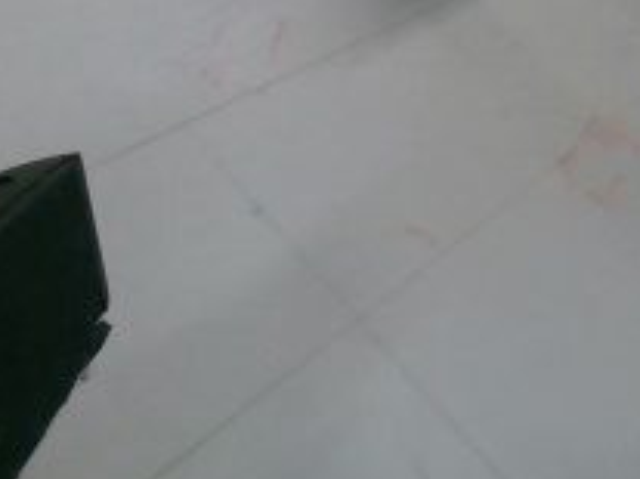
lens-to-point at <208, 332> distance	19.9 centimetres
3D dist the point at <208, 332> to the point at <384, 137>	10.2 centimetres
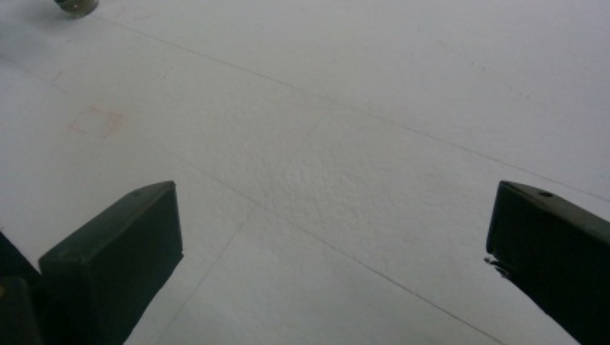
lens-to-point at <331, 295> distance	16.5 centimetres
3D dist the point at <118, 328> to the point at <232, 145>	16.6 centimetres
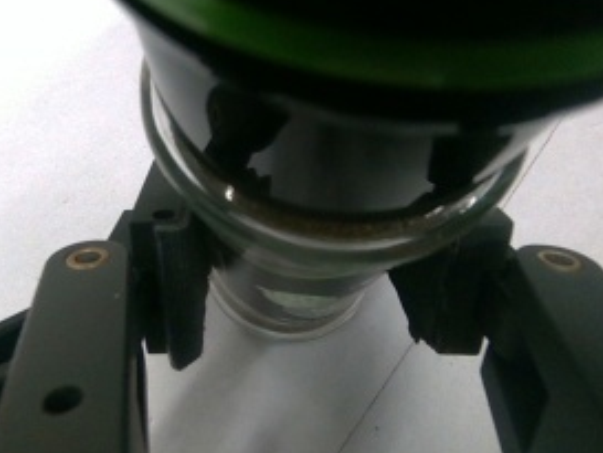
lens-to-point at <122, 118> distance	13.3 centimetres
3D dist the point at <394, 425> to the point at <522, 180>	7.5 centimetres
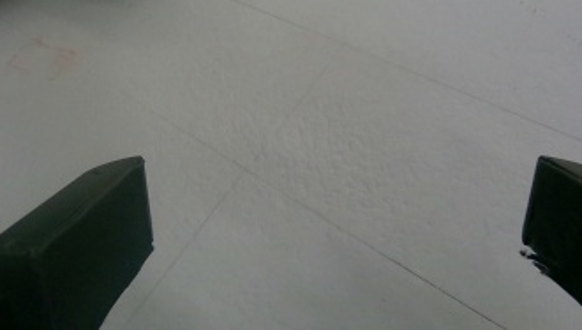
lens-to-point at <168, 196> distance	19.4 centimetres
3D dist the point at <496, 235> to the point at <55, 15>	31.0 centimetres
